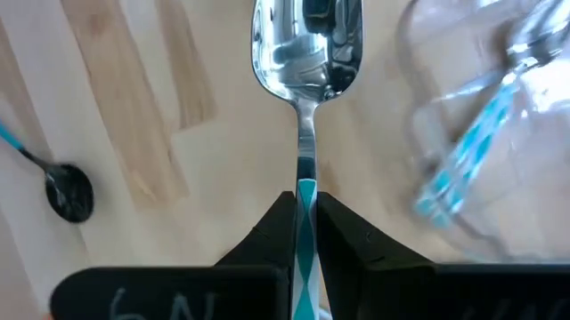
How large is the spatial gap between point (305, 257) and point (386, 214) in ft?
0.53

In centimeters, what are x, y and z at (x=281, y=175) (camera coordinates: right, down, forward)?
(-0.1, 1.4, 23.0)

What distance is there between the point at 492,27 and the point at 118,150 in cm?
32.5

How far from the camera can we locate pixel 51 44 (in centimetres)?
21.9

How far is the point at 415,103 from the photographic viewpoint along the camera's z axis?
9.43 inches

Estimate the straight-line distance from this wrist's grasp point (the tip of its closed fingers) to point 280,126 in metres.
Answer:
0.13

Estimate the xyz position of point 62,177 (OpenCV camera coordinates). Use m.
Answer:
(-0.160, 0.015, 0.208)

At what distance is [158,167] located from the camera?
8.76 inches

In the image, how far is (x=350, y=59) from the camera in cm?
11.1

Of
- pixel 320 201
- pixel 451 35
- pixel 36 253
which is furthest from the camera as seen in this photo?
pixel 451 35

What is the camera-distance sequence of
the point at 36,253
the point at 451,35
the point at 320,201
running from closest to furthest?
the point at 320,201 → the point at 36,253 → the point at 451,35

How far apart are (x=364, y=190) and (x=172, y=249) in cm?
15.8

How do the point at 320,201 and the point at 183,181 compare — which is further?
the point at 183,181

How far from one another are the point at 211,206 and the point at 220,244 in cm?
3.1

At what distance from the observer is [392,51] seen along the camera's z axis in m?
0.24

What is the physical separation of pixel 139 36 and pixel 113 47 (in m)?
0.02

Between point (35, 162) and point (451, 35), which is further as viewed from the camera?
point (451, 35)

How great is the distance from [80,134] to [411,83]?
266 millimetres

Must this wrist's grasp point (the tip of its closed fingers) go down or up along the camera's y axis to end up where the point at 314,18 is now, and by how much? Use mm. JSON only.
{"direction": "up", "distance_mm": 71}

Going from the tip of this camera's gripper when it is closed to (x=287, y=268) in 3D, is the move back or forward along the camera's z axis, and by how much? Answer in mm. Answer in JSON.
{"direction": "back", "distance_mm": 52}

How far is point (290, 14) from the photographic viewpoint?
0.11 m

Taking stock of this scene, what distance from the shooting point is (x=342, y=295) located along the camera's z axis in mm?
73

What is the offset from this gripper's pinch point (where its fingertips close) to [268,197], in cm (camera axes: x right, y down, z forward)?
(-2.2, 1.3, 11.9)

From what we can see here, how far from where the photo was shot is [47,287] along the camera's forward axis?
21.5 centimetres

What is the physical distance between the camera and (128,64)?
22.3cm

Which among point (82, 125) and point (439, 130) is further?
point (439, 130)

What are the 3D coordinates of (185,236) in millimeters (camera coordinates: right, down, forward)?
(-75, 61, 223)
